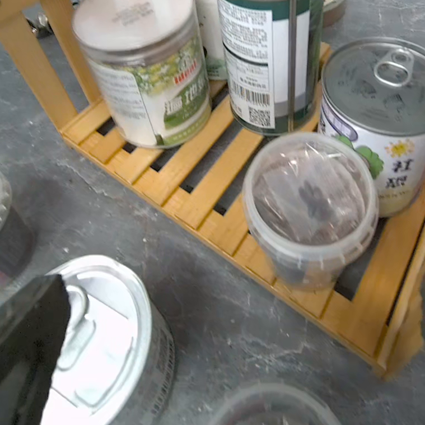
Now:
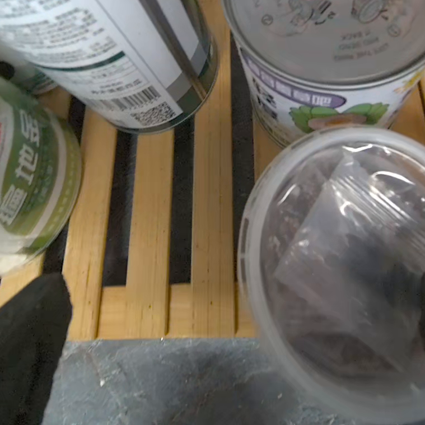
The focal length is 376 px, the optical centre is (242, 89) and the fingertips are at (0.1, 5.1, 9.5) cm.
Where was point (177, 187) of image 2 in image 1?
[245, 166]
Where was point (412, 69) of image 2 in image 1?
[397, 138]
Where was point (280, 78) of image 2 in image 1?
[332, 109]
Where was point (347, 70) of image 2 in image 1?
[365, 121]
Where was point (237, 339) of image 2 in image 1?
[230, 262]
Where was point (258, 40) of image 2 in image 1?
[331, 88]
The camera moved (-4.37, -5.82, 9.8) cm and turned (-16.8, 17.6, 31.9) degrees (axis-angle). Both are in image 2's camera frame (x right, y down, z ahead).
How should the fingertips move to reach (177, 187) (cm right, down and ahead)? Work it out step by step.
In image 1: (245, 166)
Lens distortion: small
With the camera's turn undone = (245, 166) rotated by (16.8, -17.6, -31.9) degrees = (144, 79)
Parallax in y = 79 − 187 = -108 px
Pixels from centre = 79 − 89 = -10 px
Depth = (focal length × move down − pixels from centre × move ahead) ÷ parallax = (376 × (-5.82) − (-10) × 9.8) ÷ (-108) = (-2188.32 − (-98)) ÷ (-108) = -2090.32 ÷ (-108) = 19.4 cm
Right of the camera ≈ -3.4 cm
Down from the camera ≈ 4.7 cm
From the fingertips = (right, down, depth) − fingertips = (-3.4, 4.7, 19.4) − (0.1, 5.1, 9.5) = (-3.5, -0.4, 9.9) cm
Between the fingers? no
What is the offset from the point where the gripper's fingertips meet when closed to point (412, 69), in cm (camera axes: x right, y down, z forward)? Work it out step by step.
In image 1: (397, 138)
Lens distortion: small
With the camera's turn undone = (397, 138) rotated by (16.8, -17.6, -31.9) degrees = (254, -23)
Parallax in x = 254 − 412 = -158 px
Pixels from centre = 254 − 242 = 12 px
Depth = (focal length × move right − pixels from centre × move ahead) ÷ parallax = (376 × (-4.37) − 12 × 9.8) ÷ (-158) = (-1643.12 − 117.6) ÷ (-158) = -1760.72 ÷ (-158) = 11.1 cm
Right of the camera = (x − centre x) × depth ÷ focal length = (412 − 242) × 11.1 ÷ 376 = 5.0 cm
Down from the camera = (y − centre y) × depth ÷ focal length = (69 − 89) × 11.1 ÷ 376 = -0.6 cm
From the fingertips = (right, down, depth) − fingertips = (5.0, -0.6, 11.1) − (0.1, 5.1, 9.5) = (4.9, -5.7, 1.6) cm
Between the fingers? no
